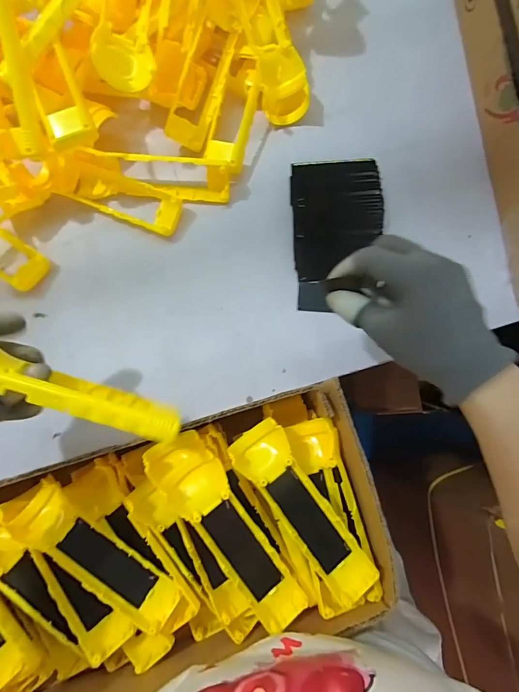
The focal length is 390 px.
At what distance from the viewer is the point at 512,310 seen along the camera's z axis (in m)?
0.41

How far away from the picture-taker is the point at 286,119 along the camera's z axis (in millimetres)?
433

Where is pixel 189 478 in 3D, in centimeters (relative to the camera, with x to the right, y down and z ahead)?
(-6.0, 11.5, 33.4)

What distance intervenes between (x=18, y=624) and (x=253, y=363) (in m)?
0.32

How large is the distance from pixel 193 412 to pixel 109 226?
8.68 inches

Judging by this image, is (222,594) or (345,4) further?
(345,4)

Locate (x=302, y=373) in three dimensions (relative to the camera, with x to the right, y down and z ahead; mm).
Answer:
(44, 28, 393)

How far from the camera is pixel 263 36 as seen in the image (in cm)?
39.4

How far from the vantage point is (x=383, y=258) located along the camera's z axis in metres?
0.27

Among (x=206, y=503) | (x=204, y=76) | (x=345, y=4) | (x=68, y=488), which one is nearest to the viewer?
(x=206, y=503)

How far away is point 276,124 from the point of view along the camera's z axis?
0.44 metres

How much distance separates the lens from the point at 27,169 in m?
0.41

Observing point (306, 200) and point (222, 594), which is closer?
point (222, 594)

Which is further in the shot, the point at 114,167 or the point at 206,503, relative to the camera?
the point at 114,167

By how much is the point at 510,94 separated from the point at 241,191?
0.907ft

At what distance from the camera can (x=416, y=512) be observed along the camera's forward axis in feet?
2.51

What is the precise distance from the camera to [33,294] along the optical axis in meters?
0.40

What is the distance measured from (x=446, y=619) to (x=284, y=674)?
599 millimetres

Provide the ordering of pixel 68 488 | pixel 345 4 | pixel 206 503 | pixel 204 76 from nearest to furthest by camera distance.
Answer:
pixel 206 503
pixel 68 488
pixel 204 76
pixel 345 4

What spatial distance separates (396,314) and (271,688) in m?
0.24

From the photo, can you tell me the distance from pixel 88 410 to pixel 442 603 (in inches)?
28.46

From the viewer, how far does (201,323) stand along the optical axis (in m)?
0.40

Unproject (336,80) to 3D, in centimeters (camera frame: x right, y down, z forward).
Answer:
(9.1, -31.4, 45.6)
